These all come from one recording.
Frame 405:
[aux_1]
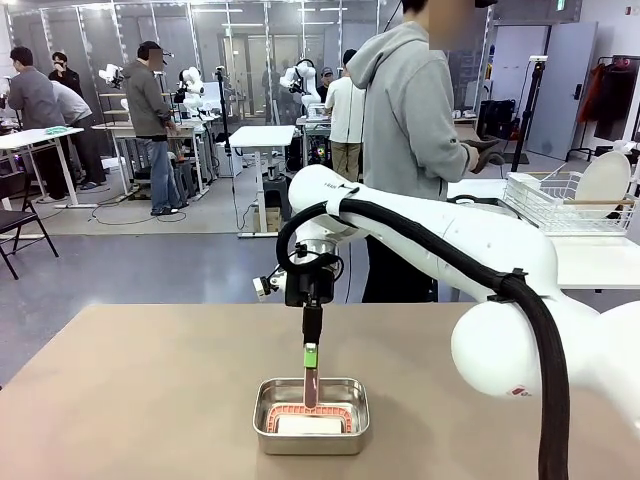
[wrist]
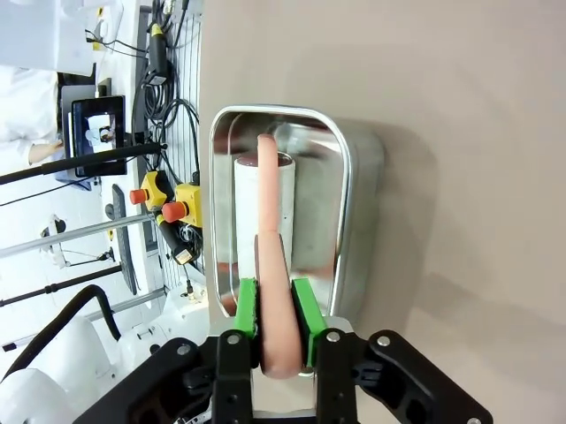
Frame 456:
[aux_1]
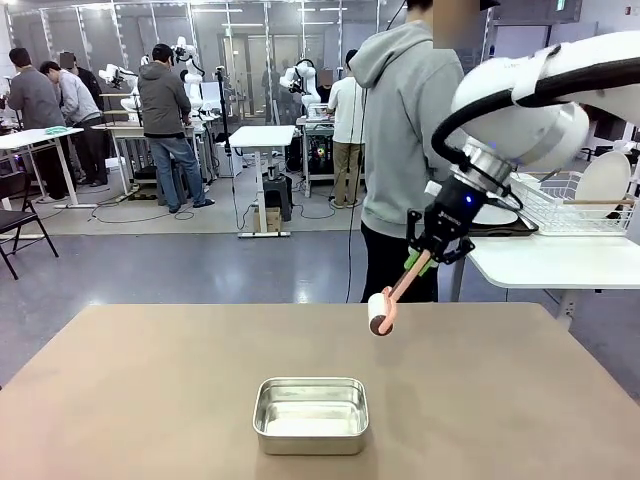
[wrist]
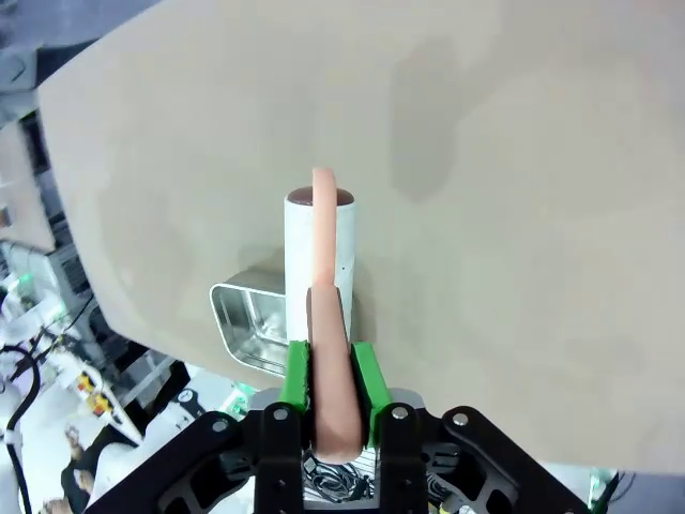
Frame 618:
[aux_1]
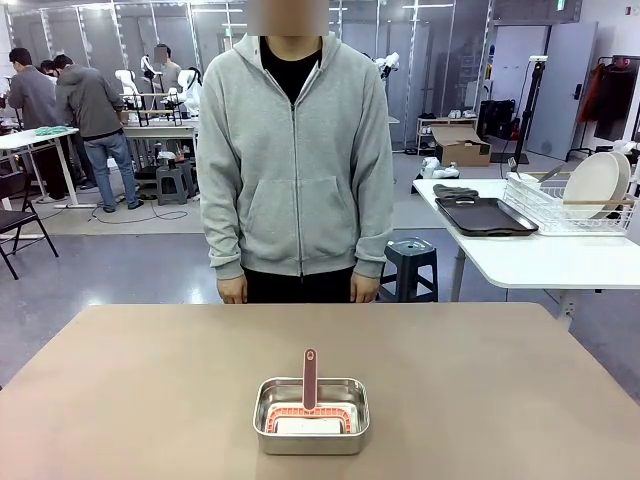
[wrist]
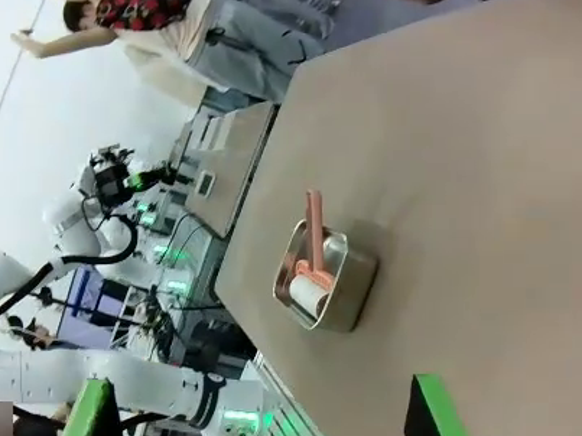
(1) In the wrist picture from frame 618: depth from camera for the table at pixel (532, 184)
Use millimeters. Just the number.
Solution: 458
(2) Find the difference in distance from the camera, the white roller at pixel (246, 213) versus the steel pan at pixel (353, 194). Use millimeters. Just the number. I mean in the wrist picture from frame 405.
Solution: 68
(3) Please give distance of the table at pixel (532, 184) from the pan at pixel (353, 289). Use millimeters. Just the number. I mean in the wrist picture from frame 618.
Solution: 261
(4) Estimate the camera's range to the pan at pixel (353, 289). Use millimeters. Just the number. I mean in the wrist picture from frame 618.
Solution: 633
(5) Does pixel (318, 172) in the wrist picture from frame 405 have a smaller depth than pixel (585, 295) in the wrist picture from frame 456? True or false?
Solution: True
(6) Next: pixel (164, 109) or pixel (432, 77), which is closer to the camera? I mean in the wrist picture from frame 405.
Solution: pixel (432, 77)
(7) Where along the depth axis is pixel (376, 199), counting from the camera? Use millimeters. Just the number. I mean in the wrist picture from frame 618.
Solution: 716
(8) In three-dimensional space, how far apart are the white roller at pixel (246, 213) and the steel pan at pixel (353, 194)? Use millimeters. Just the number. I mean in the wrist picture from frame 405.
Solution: 93
